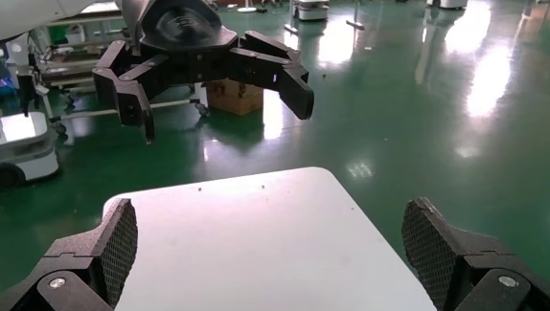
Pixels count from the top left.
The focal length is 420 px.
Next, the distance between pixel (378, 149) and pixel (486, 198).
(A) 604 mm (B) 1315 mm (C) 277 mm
A
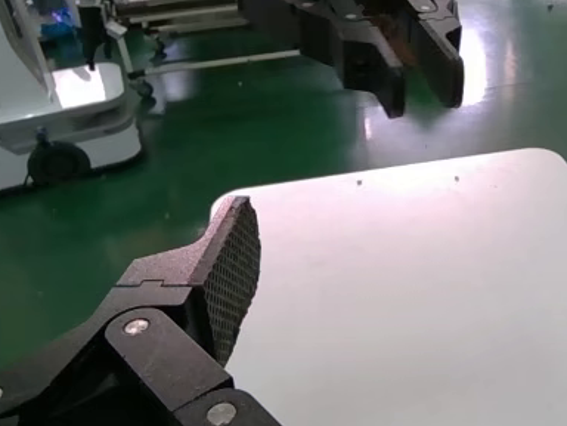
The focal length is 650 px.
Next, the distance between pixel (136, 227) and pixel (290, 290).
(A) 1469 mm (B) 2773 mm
A
